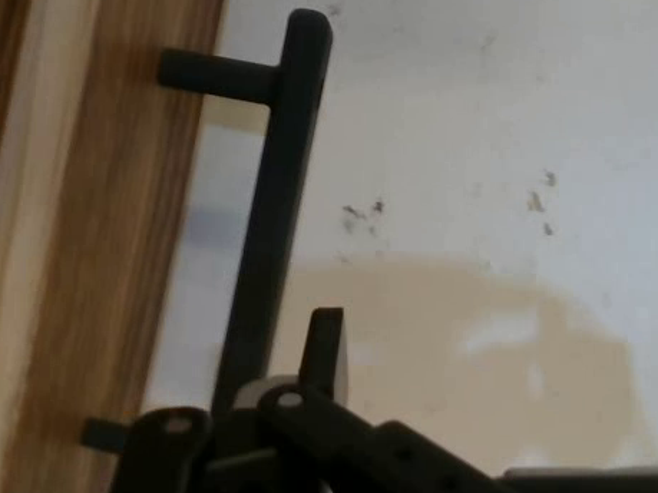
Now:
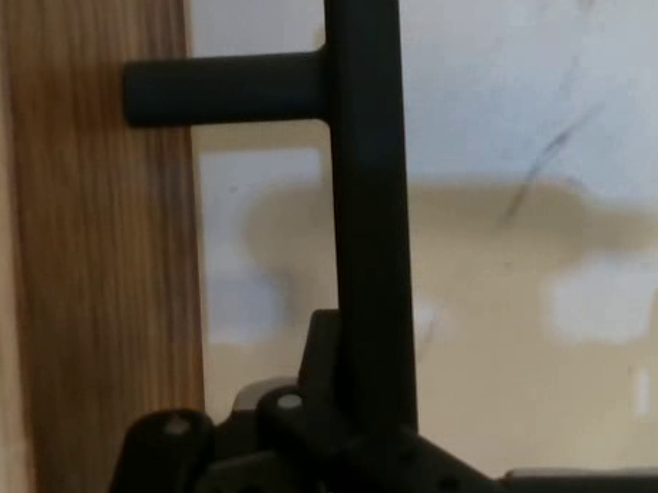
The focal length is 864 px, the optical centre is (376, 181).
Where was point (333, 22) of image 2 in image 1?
moved
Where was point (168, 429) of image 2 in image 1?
on the gripper
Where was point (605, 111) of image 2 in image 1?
out of view
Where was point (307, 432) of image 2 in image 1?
on the gripper
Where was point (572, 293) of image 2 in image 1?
out of view
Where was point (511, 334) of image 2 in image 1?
out of view
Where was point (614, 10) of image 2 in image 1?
out of view
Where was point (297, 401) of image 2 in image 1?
on the gripper
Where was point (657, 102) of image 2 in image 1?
out of view
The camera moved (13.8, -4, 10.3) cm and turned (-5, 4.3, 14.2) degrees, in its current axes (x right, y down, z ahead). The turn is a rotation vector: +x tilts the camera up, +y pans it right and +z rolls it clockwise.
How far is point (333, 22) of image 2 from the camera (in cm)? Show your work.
In image 1: it moved, so can't triangulate
Depth by eye ≈ 15.7 cm
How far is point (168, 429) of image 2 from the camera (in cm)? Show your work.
In image 1: it moves with the camera, so can't triangulate
Depth by eye ≈ 11.9 cm
